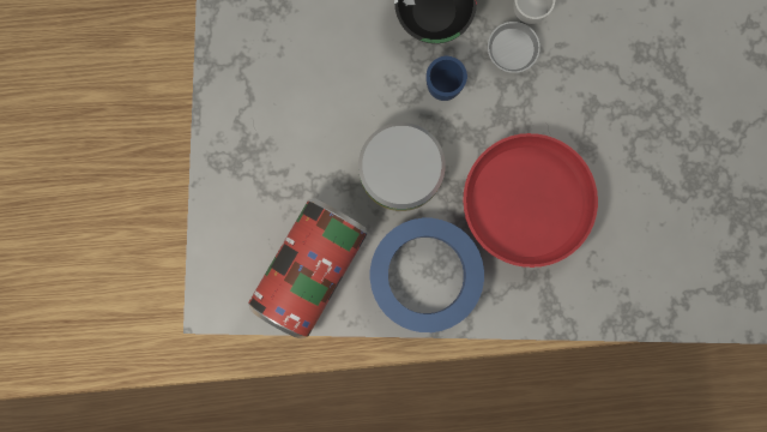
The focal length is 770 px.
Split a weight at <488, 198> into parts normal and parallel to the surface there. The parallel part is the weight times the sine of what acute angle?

0 deg.

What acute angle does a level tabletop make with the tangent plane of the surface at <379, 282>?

0 deg.

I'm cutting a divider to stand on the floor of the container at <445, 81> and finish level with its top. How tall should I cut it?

28mm.

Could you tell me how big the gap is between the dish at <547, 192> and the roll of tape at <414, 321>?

4mm.

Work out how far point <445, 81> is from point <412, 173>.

111mm.

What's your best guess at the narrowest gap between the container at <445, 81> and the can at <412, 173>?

37mm.

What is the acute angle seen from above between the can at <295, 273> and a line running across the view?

60 deg.

